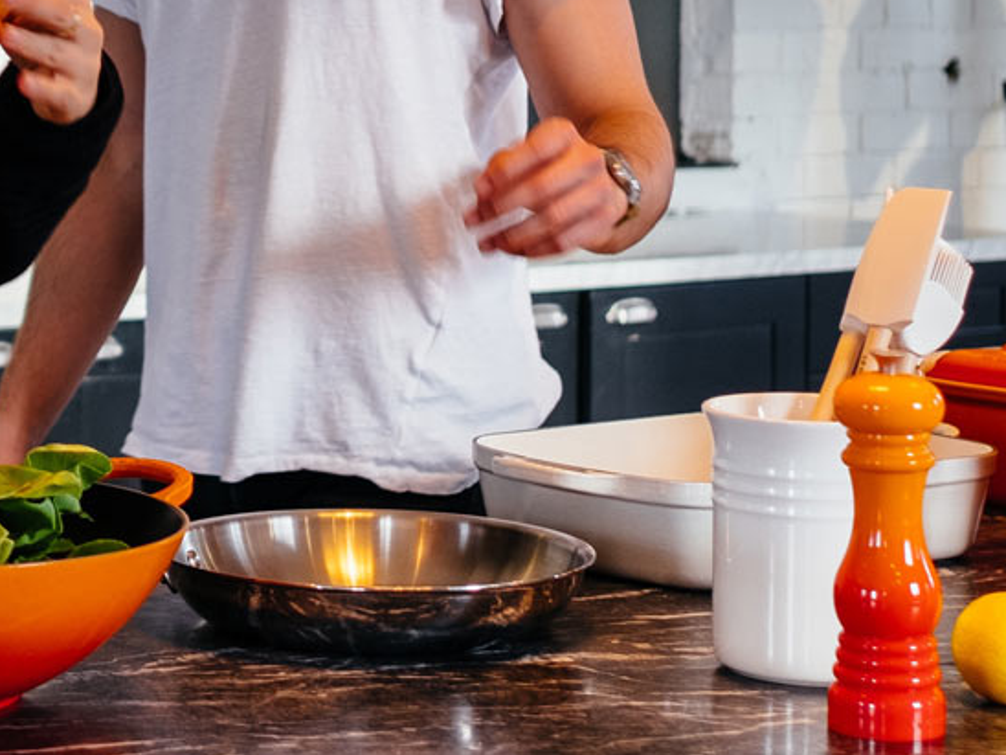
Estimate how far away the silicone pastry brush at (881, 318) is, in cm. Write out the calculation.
Edges: (901, 189), (832, 419)
Actual size across the view ≈ 16.2 cm
Apparent size = √((901 - 832)² + (419 - 189)²) = 240 px
Focal length ≈ 2490 px
Distance from the camera = focal length · actual size / apparent size = 2490 · 16.2 / 240 = 168.1 cm
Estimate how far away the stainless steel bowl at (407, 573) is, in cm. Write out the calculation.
Edges: (165, 579), (585, 576)
Actual size across the view ≈ 27.9 cm
Apparent size = √((585 - 165)² + (579 - 576)²) = 420 px
Distance from the camera = focal length · actual size / apparent size = 2490 · 27.9 / 420 = 165.4 cm
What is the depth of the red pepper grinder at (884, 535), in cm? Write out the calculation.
Edges: (886, 373), (886, 741)
Actual size across the view ≈ 21.1 cm
Apparent size = 741 - 373 = 368 px
Distance from the camera = focal length · actual size / apparent size = 2490 · 21.1 / 368 = 142.8 cm
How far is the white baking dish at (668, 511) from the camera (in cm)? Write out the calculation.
Edges: (474, 462), (981, 515)
Actual size across the view ≈ 37.2 cm
Apparent size = √((981 - 474)² + (515 - 462)²) = 510 px
Distance from the camera = focal length · actual size / apparent size = 2490 · 37.2 / 510 = 181.6 cm
